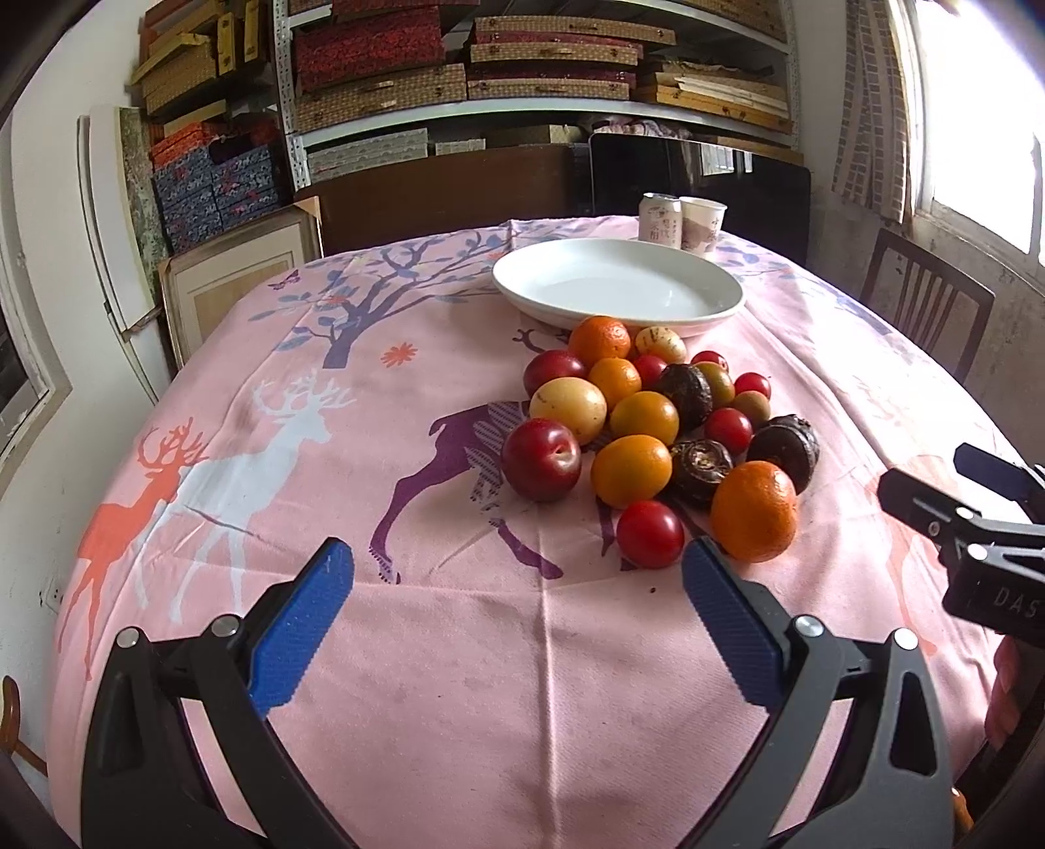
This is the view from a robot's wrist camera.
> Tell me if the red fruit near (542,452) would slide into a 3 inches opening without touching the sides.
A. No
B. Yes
B
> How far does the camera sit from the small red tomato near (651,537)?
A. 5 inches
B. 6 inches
B
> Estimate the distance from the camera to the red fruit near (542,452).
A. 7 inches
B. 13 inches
A
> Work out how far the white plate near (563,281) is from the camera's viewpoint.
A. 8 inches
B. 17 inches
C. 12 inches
B
